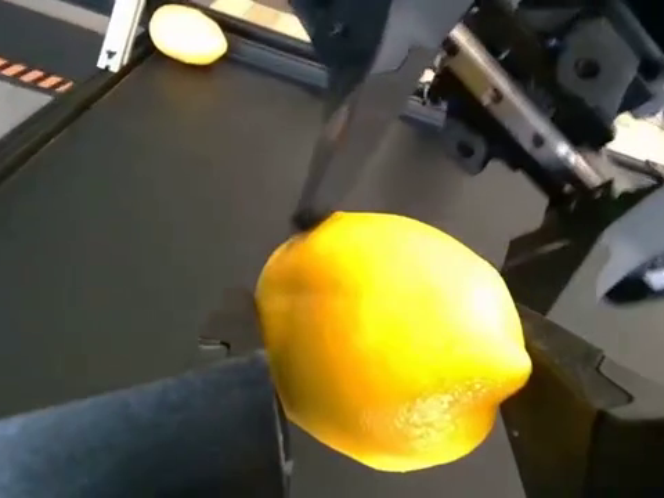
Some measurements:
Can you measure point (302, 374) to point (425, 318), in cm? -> Roughly 2.7 cm in a straight line.
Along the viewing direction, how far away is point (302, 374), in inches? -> Around 3.5 in.
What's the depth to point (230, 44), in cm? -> Around 55.8 cm.
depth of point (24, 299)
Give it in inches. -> Depth: 11.4 in.
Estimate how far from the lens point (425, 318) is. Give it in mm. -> Roughly 82 mm from the viewpoint.
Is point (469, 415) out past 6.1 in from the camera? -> no
